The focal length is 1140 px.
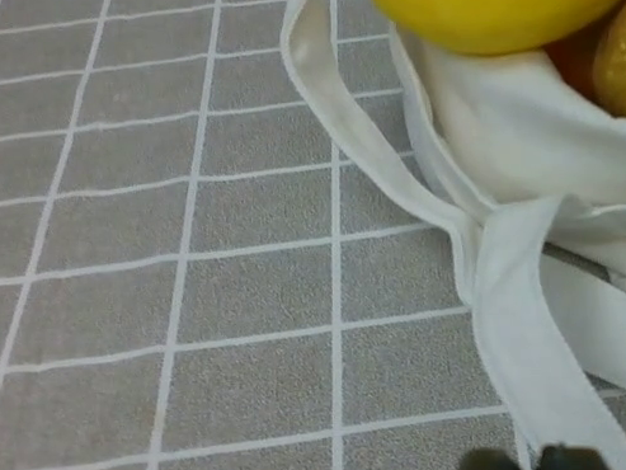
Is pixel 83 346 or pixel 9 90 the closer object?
pixel 83 346

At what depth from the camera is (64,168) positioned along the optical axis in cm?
41.1

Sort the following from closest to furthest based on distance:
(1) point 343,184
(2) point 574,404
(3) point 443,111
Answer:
(2) point 574,404 → (3) point 443,111 → (1) point 343,184

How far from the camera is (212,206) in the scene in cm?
38.2

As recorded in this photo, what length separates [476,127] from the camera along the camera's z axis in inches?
12.65

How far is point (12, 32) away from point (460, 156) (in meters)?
0.236

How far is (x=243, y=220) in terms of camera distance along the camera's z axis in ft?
1.225

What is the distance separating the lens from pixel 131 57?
461 millimetres

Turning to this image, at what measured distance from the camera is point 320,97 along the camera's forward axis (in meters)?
0.334

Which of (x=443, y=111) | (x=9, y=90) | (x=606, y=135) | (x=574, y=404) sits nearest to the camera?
(x=574, y=404)

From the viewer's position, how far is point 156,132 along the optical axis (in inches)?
16.49

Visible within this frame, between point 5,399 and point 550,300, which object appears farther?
point 5,399

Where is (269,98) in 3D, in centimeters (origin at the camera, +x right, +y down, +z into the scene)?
(-1.5, -4.9, 42.4)

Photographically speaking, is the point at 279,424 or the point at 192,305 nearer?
the point at 279,424

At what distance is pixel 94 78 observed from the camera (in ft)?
1.488

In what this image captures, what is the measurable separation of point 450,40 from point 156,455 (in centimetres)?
13.3

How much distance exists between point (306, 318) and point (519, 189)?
72mm

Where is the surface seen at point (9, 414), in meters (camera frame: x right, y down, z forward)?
(-0.080, 0.049, 0.328)

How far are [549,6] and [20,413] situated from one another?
0.585ft

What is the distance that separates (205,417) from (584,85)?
0.451ft

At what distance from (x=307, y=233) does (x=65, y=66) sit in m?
0.150

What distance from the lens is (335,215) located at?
1.207ft

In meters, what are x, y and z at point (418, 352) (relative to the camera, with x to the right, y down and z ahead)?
(0.029, 0.033, 0.317)
